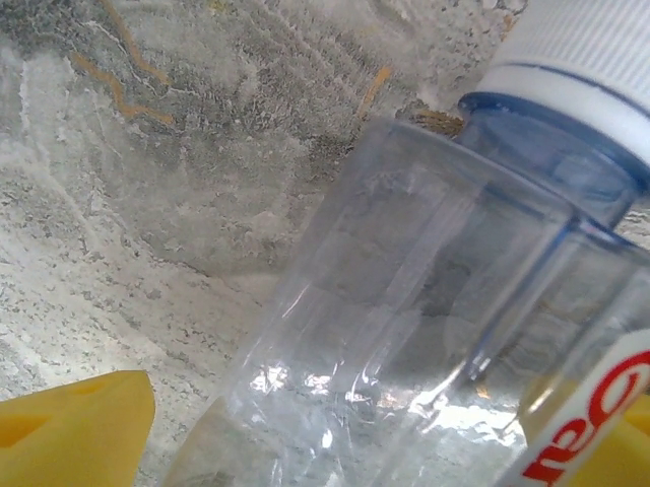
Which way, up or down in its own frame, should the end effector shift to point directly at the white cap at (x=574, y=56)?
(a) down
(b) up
(b)
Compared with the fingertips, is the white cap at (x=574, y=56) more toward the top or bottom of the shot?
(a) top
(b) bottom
(a)
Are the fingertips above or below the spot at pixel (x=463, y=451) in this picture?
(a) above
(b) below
(a)
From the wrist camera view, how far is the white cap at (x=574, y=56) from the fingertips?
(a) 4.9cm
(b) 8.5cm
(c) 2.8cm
(b)
